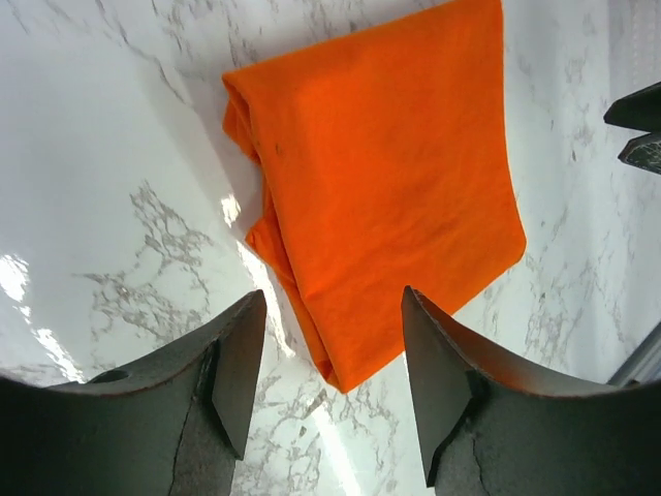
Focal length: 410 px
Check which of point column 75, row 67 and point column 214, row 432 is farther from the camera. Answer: point column 75, row 67
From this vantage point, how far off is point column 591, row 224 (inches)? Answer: 18.2 inches
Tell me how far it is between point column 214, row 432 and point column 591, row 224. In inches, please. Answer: 19.6 inches
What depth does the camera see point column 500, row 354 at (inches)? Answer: 3.6 inches
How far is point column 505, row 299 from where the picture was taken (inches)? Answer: 15.6 inches
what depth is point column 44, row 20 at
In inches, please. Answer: 6.7 inches
